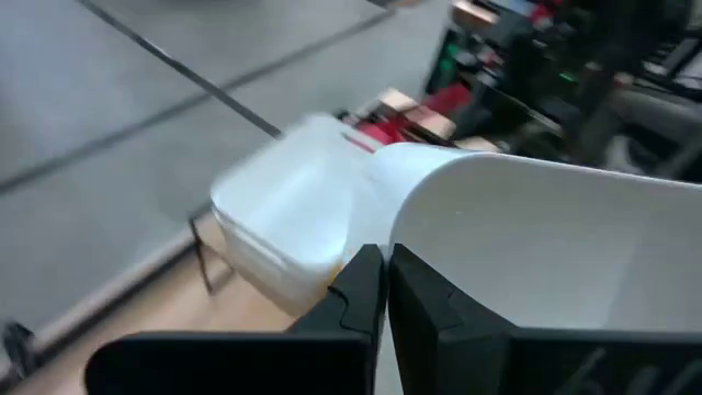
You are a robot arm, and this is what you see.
- depth to the spot at pixel x=228, y=289: 0.55 m
- deeper object, the spot at pixel x=46, y=19 vs the spot at pixel x=402, y=19: The spot at pixel x=402, y=19
- the spot at pixel x=440, y=281 camera distance: 0.08 m
- the spot at pixel x=92, y=21 camera depth: 2.48 m
- distance from camera to the spot at pixel x=329, y=75: 2.61 m
- the spot at pixel x=402, y=342 camera range: 0.08 m
